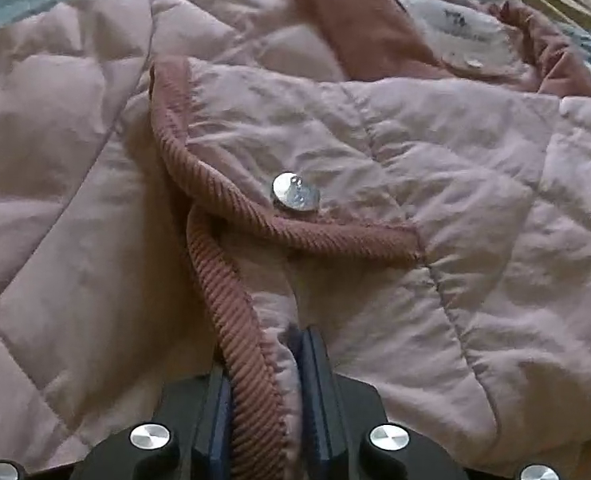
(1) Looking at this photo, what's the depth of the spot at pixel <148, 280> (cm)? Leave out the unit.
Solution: 13.9
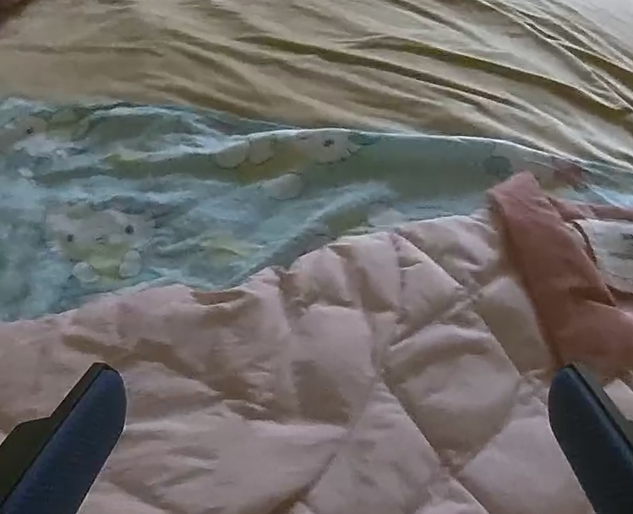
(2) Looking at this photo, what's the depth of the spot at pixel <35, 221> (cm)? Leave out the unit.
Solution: 37.2
